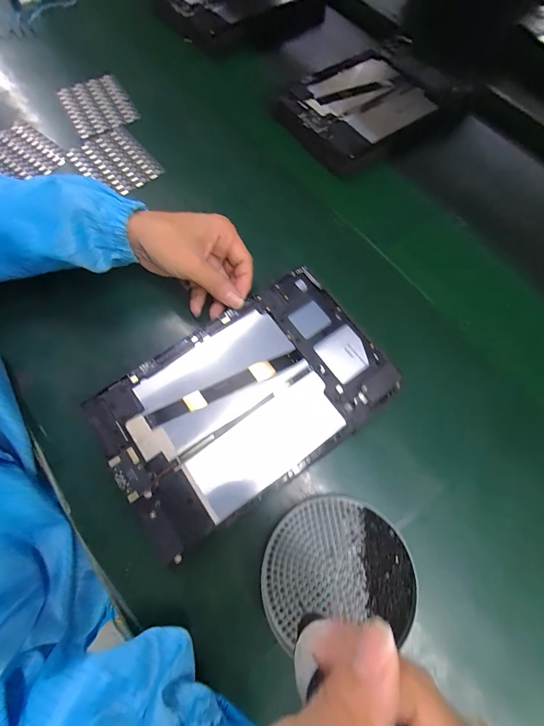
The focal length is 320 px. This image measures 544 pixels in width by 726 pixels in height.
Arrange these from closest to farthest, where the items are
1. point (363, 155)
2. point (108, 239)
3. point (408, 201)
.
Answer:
1. point (108, 239)
2. point (363, 155)
3. point (408, 201)

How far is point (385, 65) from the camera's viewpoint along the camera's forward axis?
435 millimetres

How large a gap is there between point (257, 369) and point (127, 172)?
301 mm

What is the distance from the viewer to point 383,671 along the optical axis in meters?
0.107

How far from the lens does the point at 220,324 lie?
296mm

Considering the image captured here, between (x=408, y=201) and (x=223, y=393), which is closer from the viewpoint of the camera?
(x=223, y=393)

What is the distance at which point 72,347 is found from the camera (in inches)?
14.01

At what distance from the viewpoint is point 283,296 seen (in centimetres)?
30.5

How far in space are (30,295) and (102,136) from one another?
0.224 metres

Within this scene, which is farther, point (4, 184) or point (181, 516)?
point (4, 184)

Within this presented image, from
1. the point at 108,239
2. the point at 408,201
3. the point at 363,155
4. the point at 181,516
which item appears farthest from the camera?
the point at 408,201

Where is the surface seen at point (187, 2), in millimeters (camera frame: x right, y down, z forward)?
(-127, -540, 478)

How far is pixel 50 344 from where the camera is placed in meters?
0.350

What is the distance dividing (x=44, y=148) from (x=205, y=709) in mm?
558

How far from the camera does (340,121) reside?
38.9 cm

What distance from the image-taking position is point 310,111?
1.293 feet

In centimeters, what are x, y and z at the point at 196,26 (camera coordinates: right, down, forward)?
(-11.1, -49.7, 47.2)

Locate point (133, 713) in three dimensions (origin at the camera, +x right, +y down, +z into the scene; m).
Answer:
(-0.084, 0.211, 0.193)

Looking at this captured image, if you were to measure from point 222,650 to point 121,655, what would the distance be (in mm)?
75

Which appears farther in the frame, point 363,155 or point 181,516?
point 363,155

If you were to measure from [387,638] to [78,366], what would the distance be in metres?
0.369

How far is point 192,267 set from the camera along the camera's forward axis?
0.899 ft

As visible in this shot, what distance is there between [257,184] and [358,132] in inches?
6.82
